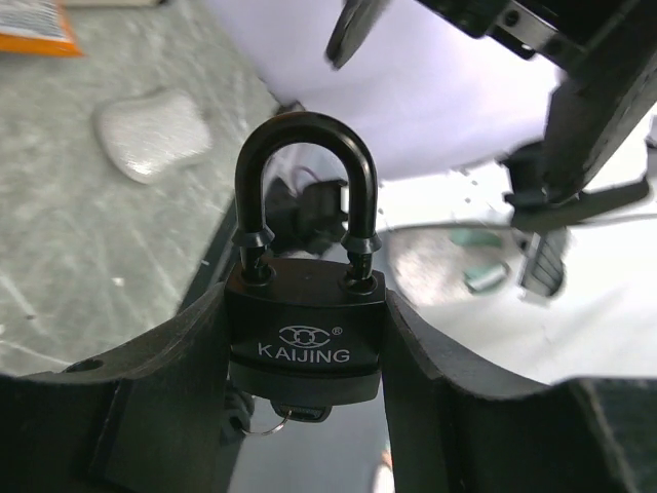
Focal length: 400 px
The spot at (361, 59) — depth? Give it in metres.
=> roughly 0.658m
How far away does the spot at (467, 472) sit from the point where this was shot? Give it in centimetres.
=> roughly 6.3cm
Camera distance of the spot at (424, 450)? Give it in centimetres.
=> roughly 8.1cm
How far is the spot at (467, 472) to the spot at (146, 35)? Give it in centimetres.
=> roughly 57.8cm
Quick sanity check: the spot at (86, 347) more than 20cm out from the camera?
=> yes
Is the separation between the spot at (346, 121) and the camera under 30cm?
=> no
